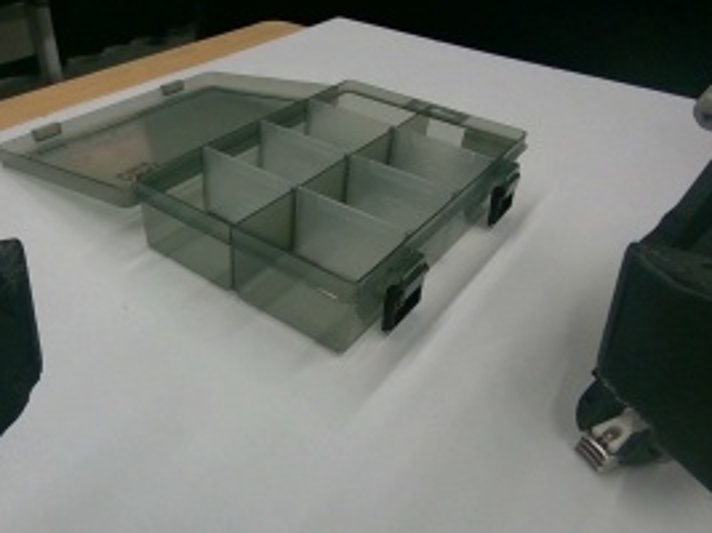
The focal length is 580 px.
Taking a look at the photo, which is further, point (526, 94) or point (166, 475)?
point (526, 94)

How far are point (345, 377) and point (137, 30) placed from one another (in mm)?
2430

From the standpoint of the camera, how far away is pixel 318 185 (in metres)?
0.304

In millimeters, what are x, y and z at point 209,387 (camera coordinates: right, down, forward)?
(-60, 50, 230)

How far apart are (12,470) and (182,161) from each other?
0.554ft

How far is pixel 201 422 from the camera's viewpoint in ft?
0.709

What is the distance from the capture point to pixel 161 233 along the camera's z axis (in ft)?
0.939

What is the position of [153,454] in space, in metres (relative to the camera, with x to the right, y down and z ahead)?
(-0.074, 0.069, 0.201)

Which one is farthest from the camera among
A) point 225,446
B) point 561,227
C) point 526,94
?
point 526,94

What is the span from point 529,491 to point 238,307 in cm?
14.5

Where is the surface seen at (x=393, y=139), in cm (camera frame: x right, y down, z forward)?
(2.1, -7.6, 35.7)

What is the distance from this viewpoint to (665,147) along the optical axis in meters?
0.483

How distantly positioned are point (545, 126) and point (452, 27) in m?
0.534

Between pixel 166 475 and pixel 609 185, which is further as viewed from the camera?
pixel 609 185

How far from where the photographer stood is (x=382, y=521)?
0.640 ft

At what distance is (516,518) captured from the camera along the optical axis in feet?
0.669

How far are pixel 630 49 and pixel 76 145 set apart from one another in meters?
0.697

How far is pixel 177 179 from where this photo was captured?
0.294 metres

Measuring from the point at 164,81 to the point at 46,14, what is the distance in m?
1.426

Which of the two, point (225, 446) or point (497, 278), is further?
point (497, 278)

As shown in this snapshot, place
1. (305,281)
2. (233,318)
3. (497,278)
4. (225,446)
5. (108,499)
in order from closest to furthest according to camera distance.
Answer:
1. (108,499)
2. (225,446)
3. (305,281)
4. (233,318)
5. (497,278)

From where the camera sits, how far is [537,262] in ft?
1.092

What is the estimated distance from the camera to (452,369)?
258 millimetres
